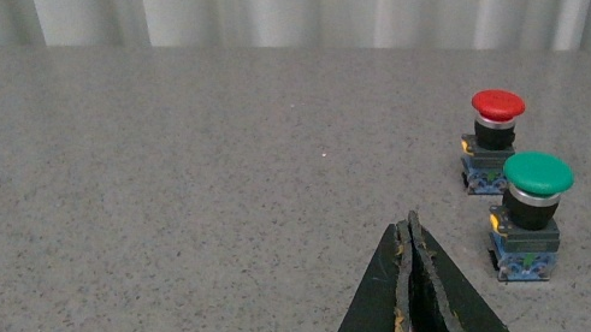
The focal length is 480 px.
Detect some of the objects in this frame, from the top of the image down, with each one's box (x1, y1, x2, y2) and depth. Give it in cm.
1. red push button: [472, 89, 526, 121], 34.2 cm
2. green push button: [503, 152, 574, 196], 26.8 cm

